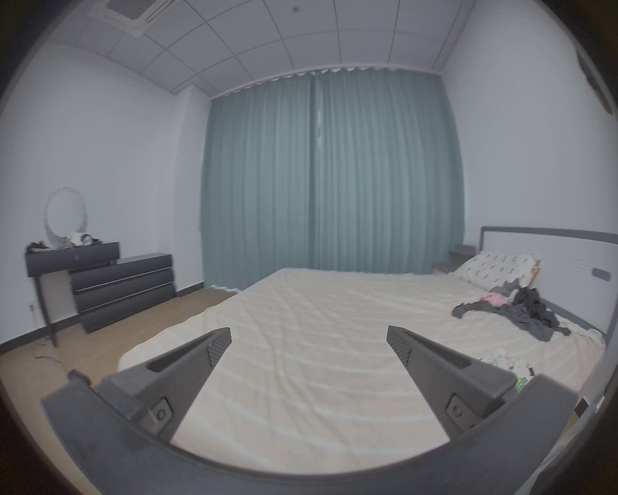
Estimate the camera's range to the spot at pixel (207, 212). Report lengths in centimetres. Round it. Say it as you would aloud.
two hundred five centimetres
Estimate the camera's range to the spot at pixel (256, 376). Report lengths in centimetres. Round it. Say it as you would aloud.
thirty-seven centimetres
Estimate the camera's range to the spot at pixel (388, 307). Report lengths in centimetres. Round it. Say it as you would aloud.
seventy-eight centimetres
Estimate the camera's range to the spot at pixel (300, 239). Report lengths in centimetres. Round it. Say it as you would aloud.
one hundred eighty-four centimetres
